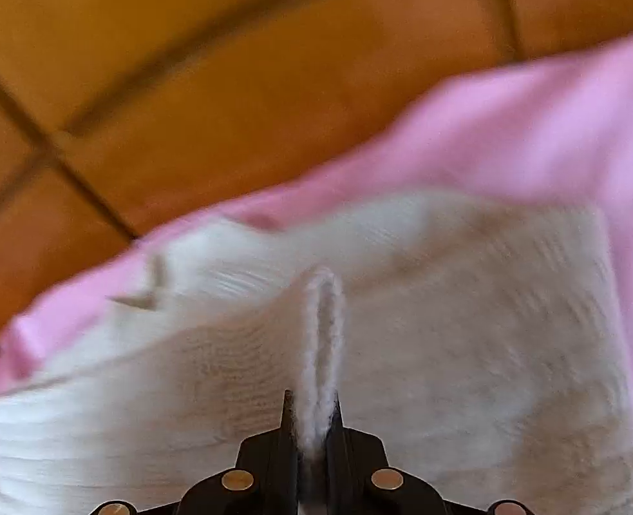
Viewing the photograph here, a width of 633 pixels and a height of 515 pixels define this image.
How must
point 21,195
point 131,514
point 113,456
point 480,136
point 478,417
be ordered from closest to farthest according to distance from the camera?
point 131,514
point 478,417
point 113,456
point 480,136
point 21,195

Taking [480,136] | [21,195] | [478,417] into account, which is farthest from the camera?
[21,195]

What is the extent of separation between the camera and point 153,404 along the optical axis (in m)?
0.194

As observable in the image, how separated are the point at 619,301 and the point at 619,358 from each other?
4.2 cm

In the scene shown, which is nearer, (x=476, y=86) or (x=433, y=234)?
(x=433, y=234)

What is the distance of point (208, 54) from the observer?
26.1cm

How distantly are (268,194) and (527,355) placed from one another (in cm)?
24.7

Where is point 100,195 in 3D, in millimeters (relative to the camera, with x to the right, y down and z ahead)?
(-202, -63, 334)

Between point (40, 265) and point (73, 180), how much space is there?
13.7cm

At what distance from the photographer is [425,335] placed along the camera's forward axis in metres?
0.173

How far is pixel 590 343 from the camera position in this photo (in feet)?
0.441

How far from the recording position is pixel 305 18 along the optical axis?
250mm

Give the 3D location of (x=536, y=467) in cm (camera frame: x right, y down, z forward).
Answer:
(8.3, 7.6, 11.7)

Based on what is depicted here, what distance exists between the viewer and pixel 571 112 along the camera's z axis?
8.50 inches

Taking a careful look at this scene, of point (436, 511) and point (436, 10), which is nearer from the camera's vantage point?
point (436, 511)

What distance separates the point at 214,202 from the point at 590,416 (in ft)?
1.097

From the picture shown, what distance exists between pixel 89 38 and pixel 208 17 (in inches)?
3.61

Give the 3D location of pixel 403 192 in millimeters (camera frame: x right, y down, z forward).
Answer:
(49, -38, 222)

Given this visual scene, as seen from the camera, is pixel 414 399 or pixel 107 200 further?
pixel 107 200

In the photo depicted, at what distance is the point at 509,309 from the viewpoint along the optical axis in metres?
0.159

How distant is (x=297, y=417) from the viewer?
0.103 metres

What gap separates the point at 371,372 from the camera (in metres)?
0.172

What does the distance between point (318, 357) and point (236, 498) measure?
61 mm
